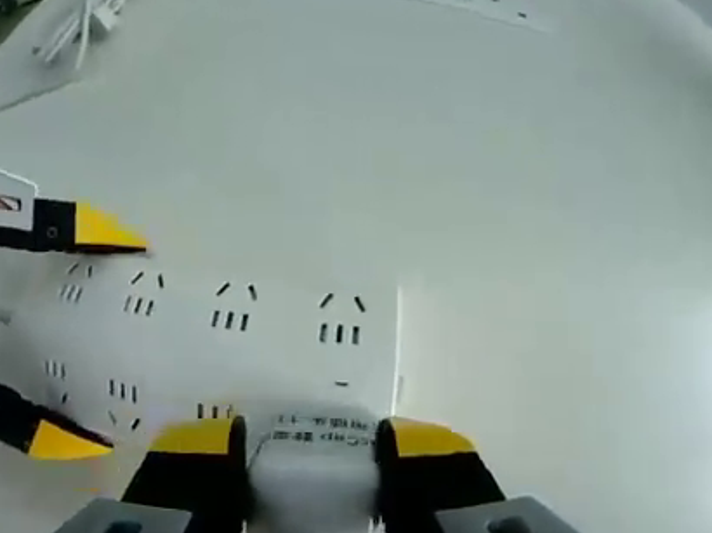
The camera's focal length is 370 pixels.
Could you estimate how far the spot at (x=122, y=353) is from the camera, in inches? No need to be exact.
approx. 5 inches

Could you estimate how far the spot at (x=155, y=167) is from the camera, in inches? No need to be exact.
approx. 8 inches

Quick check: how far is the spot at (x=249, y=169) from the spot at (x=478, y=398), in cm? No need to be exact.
approx. 17 centimeters

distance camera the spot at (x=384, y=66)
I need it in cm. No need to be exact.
approx. 23 centimeters

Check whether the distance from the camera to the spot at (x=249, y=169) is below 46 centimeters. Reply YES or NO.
YES

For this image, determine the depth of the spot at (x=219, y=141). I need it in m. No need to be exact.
approx. 0.20 meters

